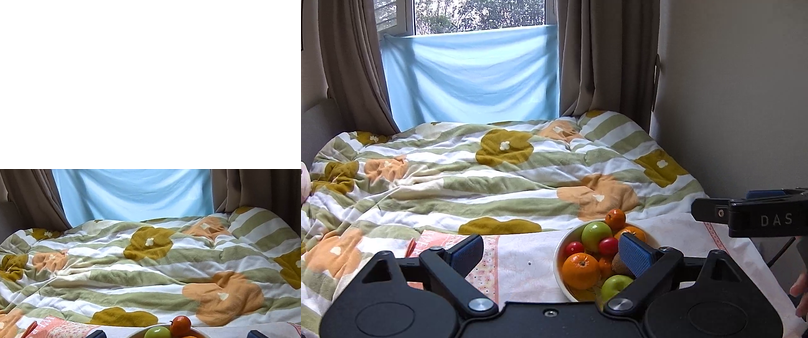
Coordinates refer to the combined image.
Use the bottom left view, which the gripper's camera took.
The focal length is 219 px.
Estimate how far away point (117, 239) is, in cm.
112.9
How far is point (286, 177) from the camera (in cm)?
108.9
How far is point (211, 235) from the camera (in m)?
1.086
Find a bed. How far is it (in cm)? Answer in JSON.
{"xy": [160, 273], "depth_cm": 88.2}
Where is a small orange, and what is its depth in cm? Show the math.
Location: (180, 326)
Edges: (170, 330), (191, 323)
Apparent size = √((191 − 170)² + (330 − 323)²) = 22 px
Real size ≈ 3.8 cm
Distance from the camera = focal length × real size ÷ apparent size = 219 × 3.8 ÷ 22 = 37.8 cm
